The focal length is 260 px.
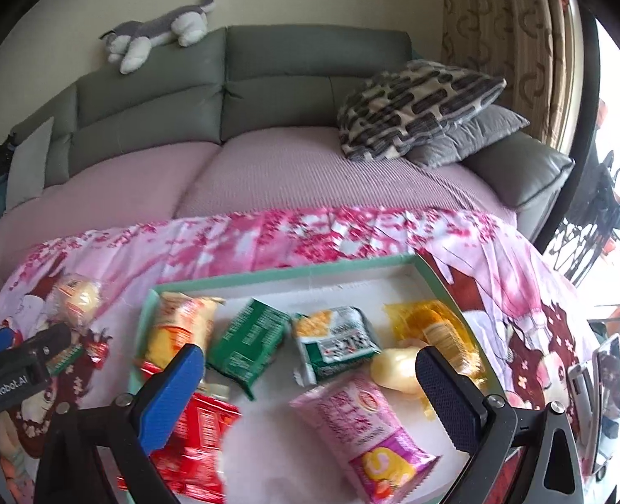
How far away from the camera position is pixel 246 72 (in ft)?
2.58

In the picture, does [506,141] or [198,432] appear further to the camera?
[506,141]

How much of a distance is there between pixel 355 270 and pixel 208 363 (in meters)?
0.17

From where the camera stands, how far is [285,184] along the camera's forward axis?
44.5 cm

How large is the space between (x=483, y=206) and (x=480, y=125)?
22.4 cm

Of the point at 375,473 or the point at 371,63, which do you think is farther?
the point at 371,63

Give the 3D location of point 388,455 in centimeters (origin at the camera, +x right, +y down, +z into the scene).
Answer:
(4.8, 12.1, 11.2)

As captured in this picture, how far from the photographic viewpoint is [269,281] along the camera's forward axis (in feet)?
0.82

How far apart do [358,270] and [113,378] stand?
0.28 metres

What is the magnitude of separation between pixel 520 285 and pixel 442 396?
0.31m

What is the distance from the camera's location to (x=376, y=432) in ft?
0.41

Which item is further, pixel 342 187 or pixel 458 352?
pixel 342 187

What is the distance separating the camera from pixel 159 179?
1.765ft

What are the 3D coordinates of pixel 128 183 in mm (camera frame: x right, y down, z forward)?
(-469, -189, 525)

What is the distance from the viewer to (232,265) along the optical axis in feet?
0.93

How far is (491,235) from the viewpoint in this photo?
35.5 centimetres

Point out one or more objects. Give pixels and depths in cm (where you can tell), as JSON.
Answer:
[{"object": "red packet", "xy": [198, 447], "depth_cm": 10.8}, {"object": "plush toy", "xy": [158, 32]}, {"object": "orange chip bag", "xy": [181, 327], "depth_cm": 17.6}, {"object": "green packet", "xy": [245, 346], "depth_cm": 18.3}, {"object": "phone", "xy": [606, 377]}, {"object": "pink packet", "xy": [365, 431], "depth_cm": 12.6}]

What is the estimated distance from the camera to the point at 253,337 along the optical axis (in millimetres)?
189
